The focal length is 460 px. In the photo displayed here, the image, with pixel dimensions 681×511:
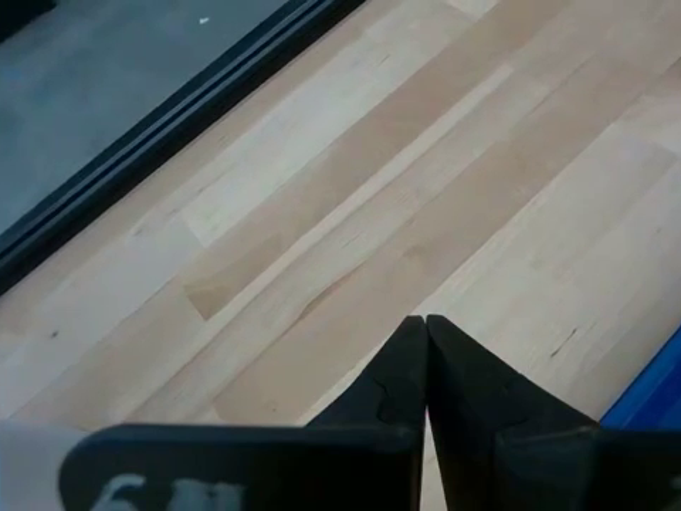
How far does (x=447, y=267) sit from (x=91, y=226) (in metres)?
0.29

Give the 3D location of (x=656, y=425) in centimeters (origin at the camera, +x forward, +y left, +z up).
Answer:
(21.7, -15.9, -8.6)

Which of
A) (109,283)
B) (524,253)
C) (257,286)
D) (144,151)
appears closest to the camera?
(524,253)

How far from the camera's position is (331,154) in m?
0.35

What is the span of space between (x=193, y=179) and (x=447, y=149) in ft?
0.67

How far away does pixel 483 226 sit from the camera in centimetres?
29.2

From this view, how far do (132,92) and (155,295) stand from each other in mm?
2005

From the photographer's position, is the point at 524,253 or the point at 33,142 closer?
the point at 524,253

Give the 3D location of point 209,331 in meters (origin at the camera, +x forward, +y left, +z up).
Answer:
(0.315, 0.087, -0.051)

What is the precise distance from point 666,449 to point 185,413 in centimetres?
30.0

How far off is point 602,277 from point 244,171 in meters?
0.27

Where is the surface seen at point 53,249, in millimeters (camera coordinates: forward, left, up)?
(384, 229, 5)

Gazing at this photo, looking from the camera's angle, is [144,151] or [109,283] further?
[144,151]

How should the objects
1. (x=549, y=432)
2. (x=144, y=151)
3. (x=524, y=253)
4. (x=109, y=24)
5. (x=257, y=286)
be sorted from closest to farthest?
1. (x=549, y=432)
2. (x=524, y=253)
3. (x=257, y=286)
4. (x=144, y=151)
5. (x=109, y=24)

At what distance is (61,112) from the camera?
2.11 metres

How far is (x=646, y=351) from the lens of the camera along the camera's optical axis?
23.3 centimetres

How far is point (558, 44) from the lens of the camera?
0.34 meters

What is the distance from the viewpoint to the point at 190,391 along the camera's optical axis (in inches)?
11.79

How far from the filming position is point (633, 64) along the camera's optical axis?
1.036 ft

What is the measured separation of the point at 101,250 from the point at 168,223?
58 mm

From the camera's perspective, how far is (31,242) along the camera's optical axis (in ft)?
1.24

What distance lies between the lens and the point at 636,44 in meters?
0.32

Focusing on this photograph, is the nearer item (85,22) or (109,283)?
(109,283)
